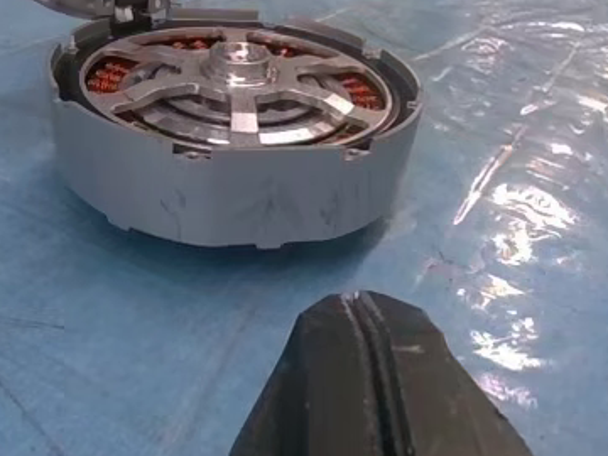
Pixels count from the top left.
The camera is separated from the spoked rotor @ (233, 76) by 6.6 inches.
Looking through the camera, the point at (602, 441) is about 5.0 inches away.
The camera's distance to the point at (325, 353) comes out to 3.1 inches.
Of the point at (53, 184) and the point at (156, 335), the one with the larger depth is the point at (53, 184).
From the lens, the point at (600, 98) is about 11.1 inches away.
